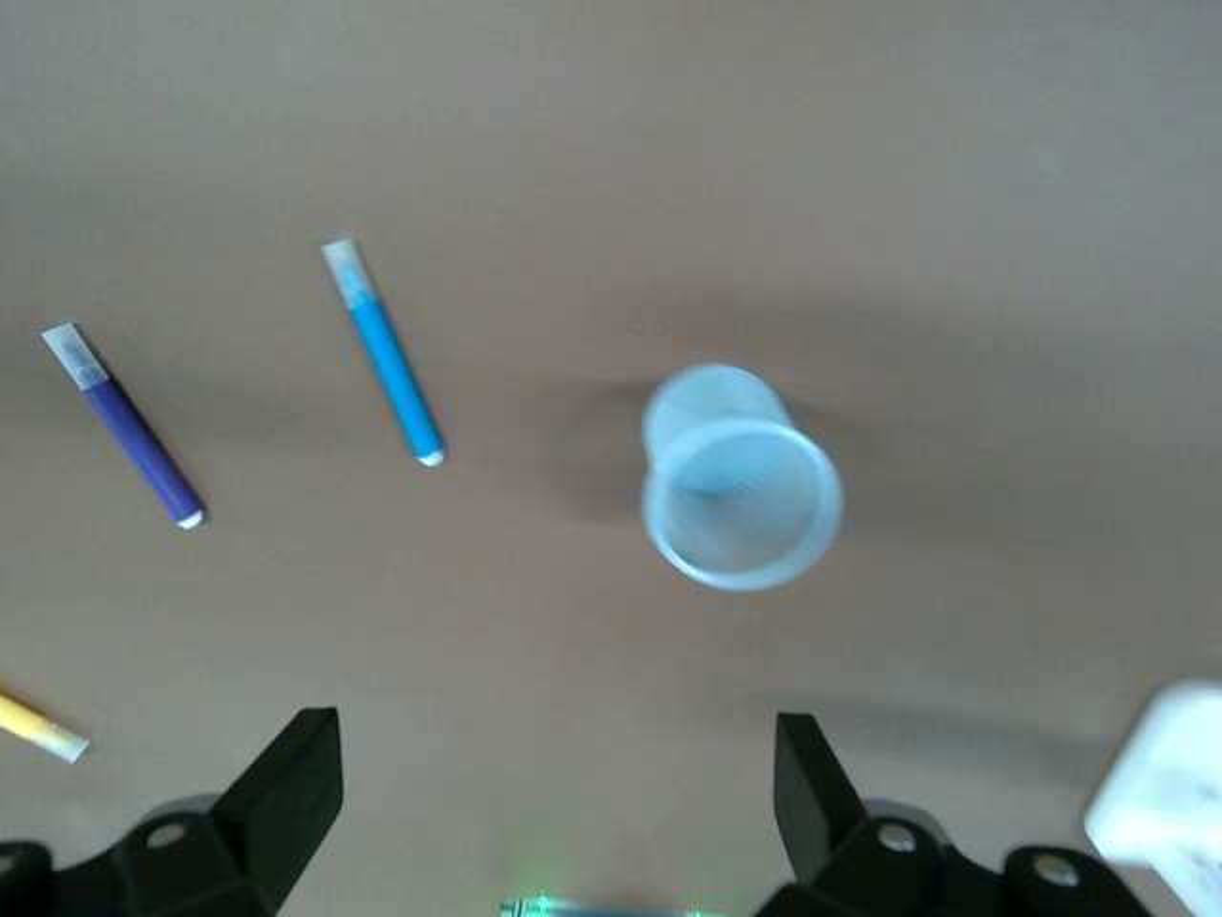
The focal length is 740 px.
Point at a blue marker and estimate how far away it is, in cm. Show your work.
Location: (386, 352)
Opposite edges: (335, 241), (436, 464)
Apparent span = √((436 − 335)² + (464 − 241)²) = 245 px
Physical span ≈ 13.3 cm
Depth = focal length × physical span / apparent span = 740 × 13.3 / 245 = 40.2 cm
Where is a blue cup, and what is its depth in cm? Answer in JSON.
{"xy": [741, 478], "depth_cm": 43.6}
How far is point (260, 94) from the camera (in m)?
0.36
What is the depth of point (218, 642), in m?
0.49
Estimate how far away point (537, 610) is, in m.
0.49
